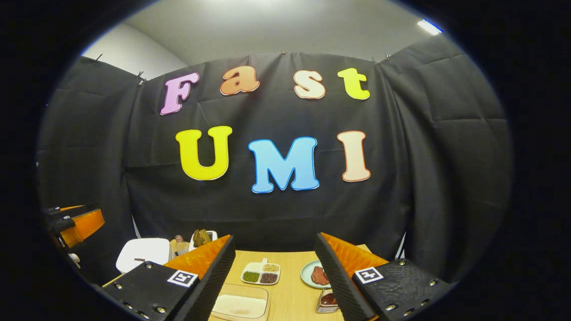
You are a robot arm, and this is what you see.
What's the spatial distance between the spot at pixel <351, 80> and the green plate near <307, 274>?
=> Approximately 48.6 in
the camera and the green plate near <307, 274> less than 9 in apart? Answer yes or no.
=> No
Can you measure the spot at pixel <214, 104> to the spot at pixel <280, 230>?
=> Approximately 35.0 in
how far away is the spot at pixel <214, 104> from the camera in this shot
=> Approximately 32.2 in
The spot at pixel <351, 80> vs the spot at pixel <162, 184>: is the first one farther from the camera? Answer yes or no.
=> Yes
